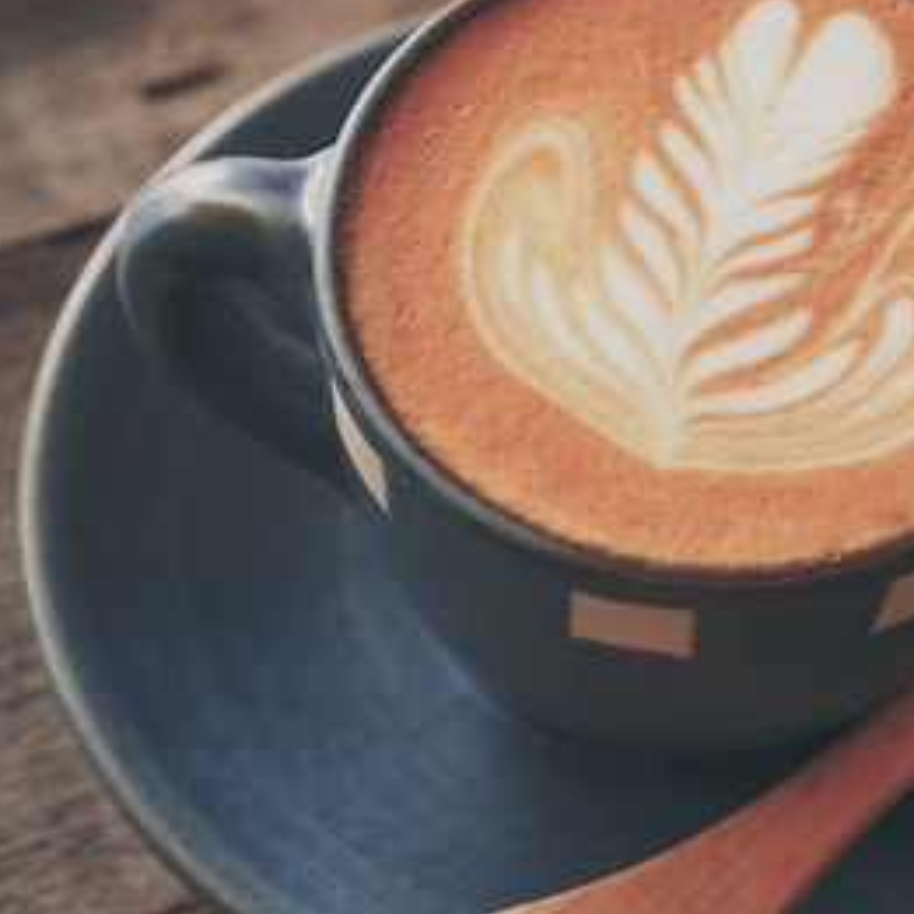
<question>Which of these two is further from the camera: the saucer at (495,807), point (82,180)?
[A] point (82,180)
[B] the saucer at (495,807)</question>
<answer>A</answer>
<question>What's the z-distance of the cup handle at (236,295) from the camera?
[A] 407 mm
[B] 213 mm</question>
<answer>A</answer>
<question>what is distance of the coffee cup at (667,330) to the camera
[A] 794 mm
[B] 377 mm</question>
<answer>B</answer>
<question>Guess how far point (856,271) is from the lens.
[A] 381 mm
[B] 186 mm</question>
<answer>A</answer>
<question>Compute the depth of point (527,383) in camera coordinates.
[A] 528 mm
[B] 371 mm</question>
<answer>B</answer>
